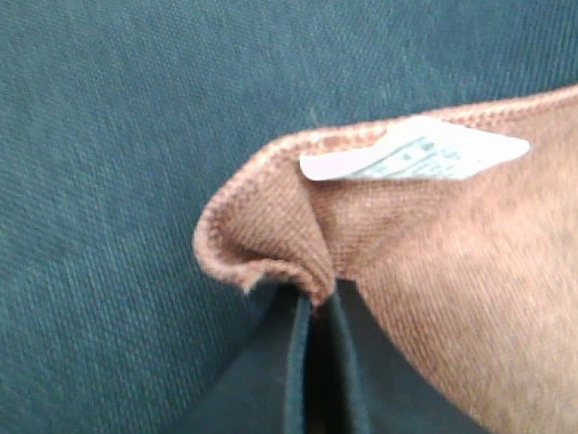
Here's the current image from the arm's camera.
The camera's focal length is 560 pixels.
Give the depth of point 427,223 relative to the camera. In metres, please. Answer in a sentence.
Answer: I'd say 0.134 meters.
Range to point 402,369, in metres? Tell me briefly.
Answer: Somewhere near 0.084 meters.
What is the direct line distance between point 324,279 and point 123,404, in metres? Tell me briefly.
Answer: Roughly 0.058 meters.
